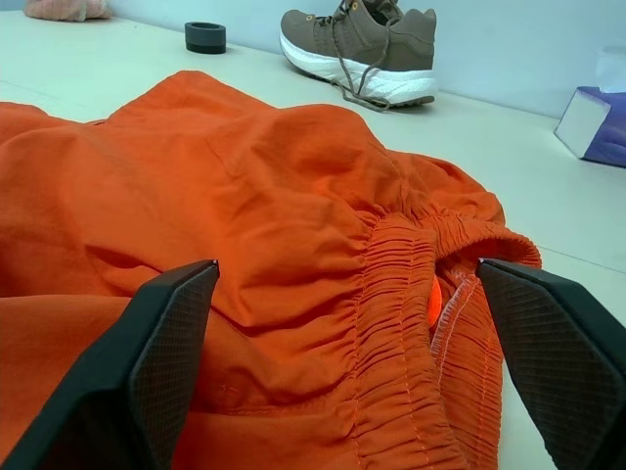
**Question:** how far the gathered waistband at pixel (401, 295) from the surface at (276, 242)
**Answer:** ~4.9 cm

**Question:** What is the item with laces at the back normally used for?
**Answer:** It is a shoe, worn on the foot for walking or exercise.

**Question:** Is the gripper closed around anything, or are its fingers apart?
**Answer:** The gripper's fingers are apart, with part of the orange fabric between them, and it doesn't appear to be gripping anything firmly.

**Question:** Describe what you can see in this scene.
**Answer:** A bright orange garment with a gathered elastic edge lies on a pale surface, with the two dark gripper fingers in front of it. Behind it are a lace-up shoe with a white sole, a small round black item and part of a pinkish object. A purple and white box with a tissue sticking out is at the right edge.

